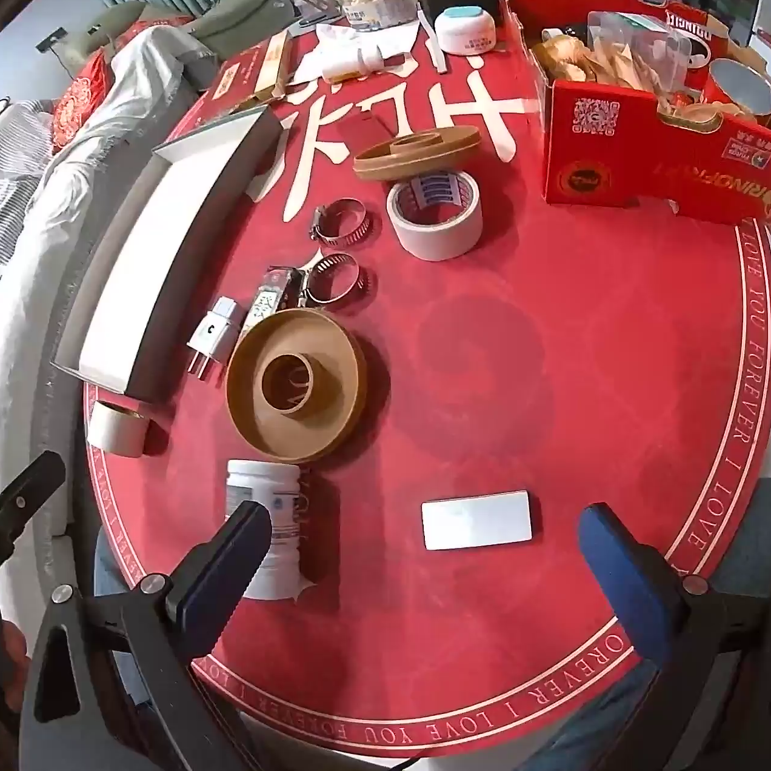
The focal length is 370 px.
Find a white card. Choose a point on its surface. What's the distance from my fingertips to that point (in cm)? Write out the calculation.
Where the fingertips would meet: pixel (427, 500), depth ≈ 12.9 cm
White card: pixel (477, 519), depth ≈ 16.3 cm
Forward = object depth − fingertip depth = 16.3 − 12.9 = 3.4 cm
Right of the fingertips ≈ 2.3 cm
Down from the fingertips ≈ 1.9 cm
Total distance = √(forward² + right² + down²) = √(3.4² + 2.3² + 1.9²) = 4.5 cm
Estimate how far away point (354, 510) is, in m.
0.184
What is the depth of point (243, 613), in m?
0.182
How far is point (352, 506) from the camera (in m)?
0.184
